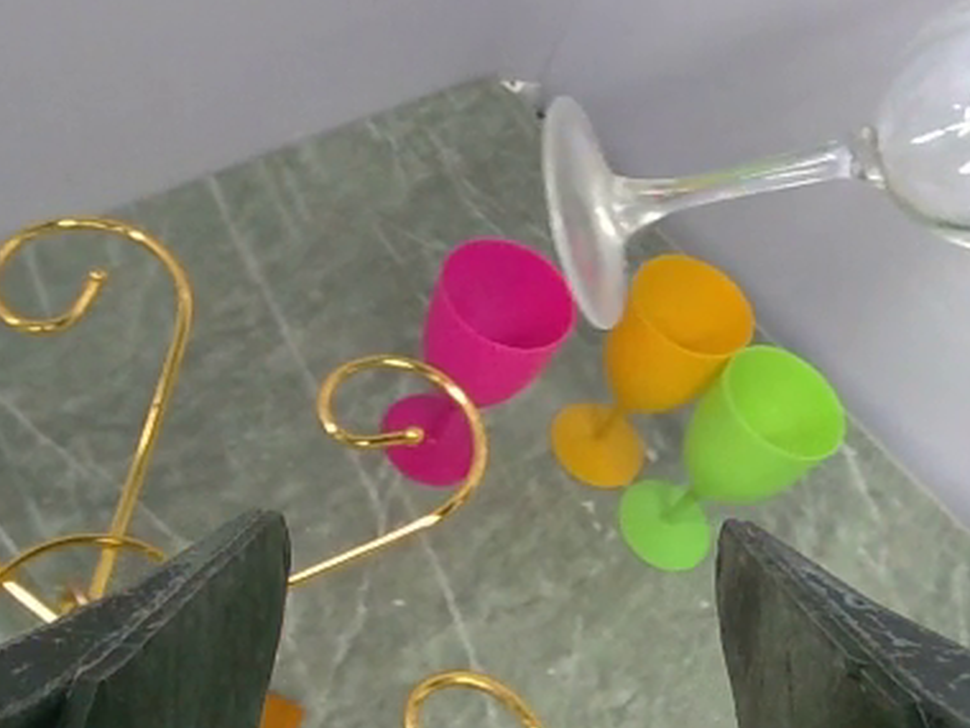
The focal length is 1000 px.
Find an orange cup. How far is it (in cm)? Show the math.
Position in the image: (690, 315)
Endpoints: (561, 462), (721, 273)
Span in the image = √((721 - 561)² + (462 - 273)²) = 248 px
Physical span ≈ 18.2 cm
Depth = focal length × physical span / span in the image = 1000 × 18.2 / 248 = 73.4 cm
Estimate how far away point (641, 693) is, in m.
0.66
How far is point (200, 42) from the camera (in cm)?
65.8
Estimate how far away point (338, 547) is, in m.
0.64
